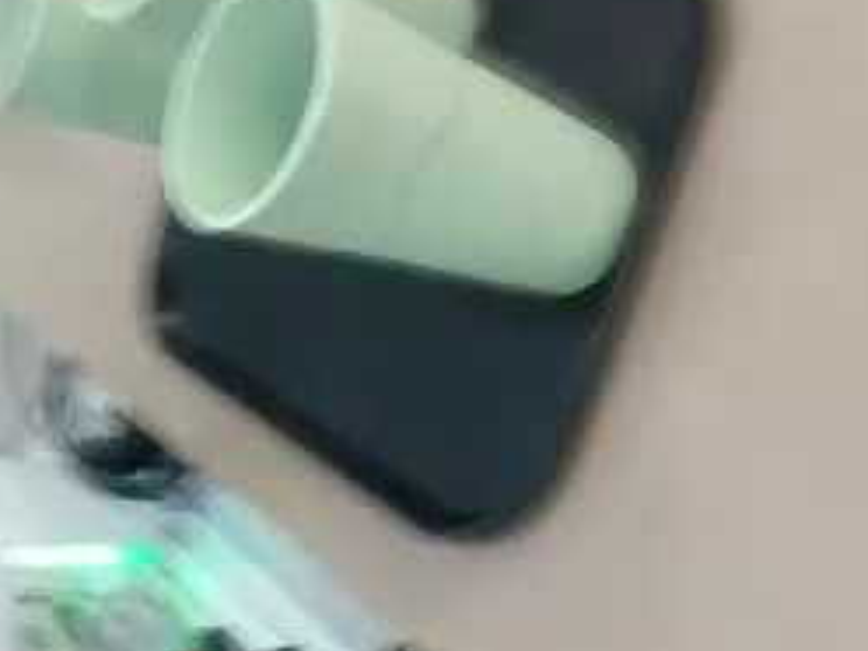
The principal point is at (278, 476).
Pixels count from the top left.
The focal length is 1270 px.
Where in 3D space is the cup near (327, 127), relative to the camera? Use the camera axes x right, y forward, z up and give the answer in centimetres.
1.3, 35.9, 11.0
